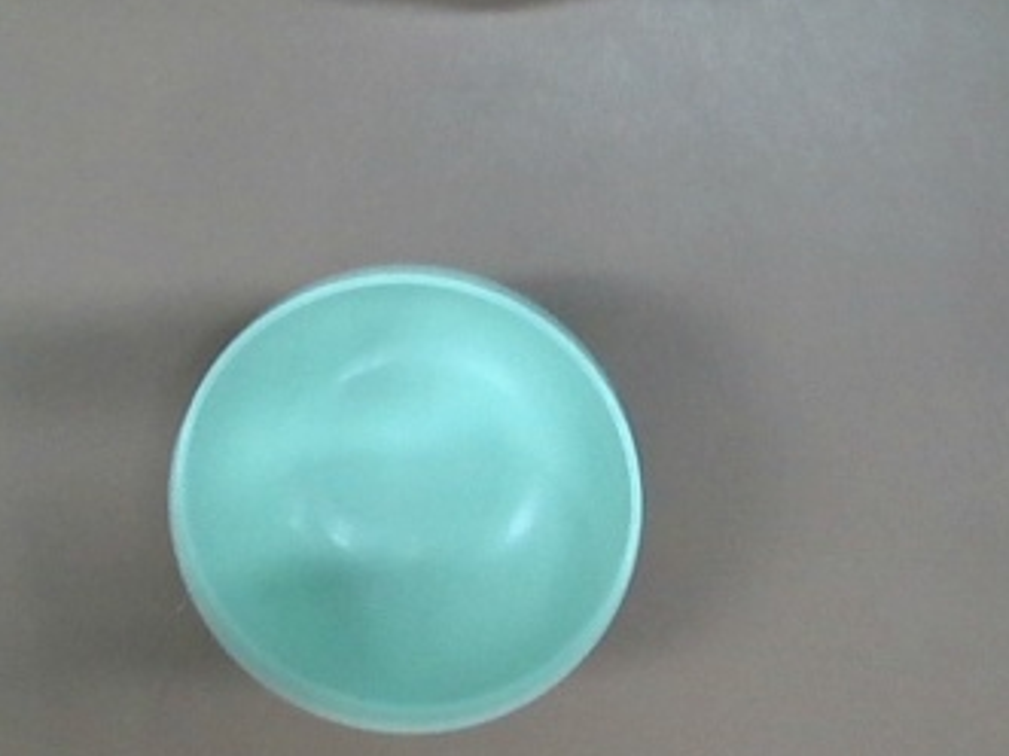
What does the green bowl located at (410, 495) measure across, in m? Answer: 0.13
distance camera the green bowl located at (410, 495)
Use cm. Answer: 37
